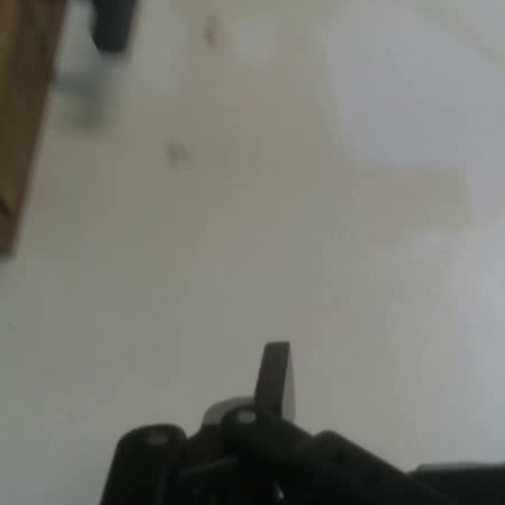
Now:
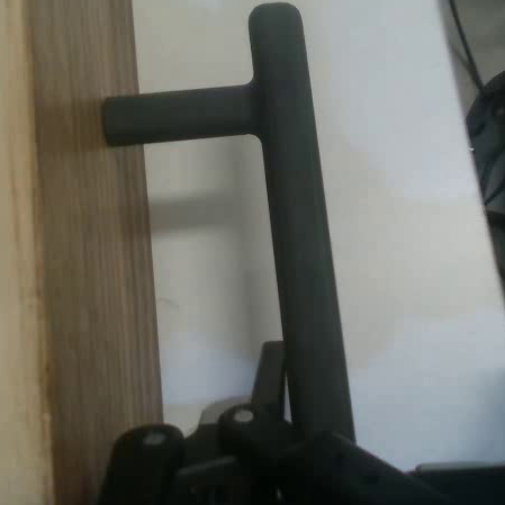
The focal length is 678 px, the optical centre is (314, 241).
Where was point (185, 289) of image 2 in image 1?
out of view
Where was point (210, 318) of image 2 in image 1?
out of view
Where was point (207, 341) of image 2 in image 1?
out of view
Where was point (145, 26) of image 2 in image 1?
out of view
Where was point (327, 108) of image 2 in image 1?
out of view
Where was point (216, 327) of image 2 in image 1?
out of view
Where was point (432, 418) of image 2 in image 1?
out of view
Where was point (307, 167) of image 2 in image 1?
out of view
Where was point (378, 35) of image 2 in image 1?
out of view
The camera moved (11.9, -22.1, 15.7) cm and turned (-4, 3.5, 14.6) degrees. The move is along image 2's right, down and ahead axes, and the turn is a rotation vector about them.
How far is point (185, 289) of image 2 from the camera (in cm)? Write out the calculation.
Match in image 1: out of view, so can't triangulate
Depth by eye ≈ 24.2 cm
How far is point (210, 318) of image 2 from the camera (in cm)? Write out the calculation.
Match in image 1: out of view, so can't triangulate
Depth by eye ≈ 23.9 cm
